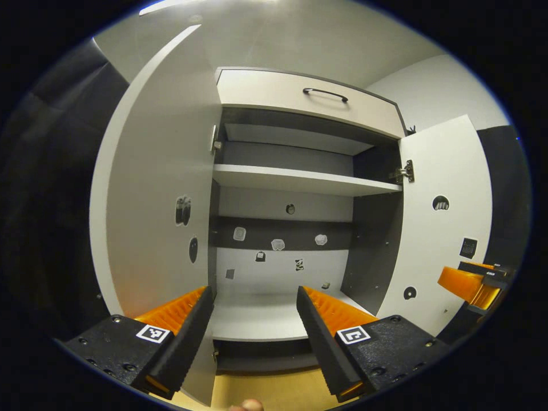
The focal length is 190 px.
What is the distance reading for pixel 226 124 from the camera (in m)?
0.442

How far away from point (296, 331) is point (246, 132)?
659mm

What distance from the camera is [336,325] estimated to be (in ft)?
0.258

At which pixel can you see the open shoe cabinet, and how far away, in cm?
(291, 228), 62.6 cm

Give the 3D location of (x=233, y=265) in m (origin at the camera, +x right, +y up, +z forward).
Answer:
(-0.138, -0.237, 0.595)

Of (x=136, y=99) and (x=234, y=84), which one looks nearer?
(x=136, y=99)

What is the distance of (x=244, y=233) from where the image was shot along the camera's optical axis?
23.75 inches

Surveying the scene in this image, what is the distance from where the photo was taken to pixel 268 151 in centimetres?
63.2

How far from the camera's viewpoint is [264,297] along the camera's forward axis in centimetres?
58.4

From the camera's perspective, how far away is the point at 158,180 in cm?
12.6

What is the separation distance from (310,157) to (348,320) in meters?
0.642

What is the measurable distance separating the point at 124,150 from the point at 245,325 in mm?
518

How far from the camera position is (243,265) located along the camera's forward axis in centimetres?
59.9

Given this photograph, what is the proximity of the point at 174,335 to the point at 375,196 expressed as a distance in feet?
2.023

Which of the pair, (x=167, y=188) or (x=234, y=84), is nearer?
(x=167, y=188)

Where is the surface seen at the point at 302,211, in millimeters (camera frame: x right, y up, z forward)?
(99, -24, 633)

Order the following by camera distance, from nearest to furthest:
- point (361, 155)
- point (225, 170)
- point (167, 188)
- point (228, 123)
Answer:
point (167, 188) → point (225, 170) → point (228, 123) → point (361, 155)

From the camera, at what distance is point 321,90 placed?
0.344 m
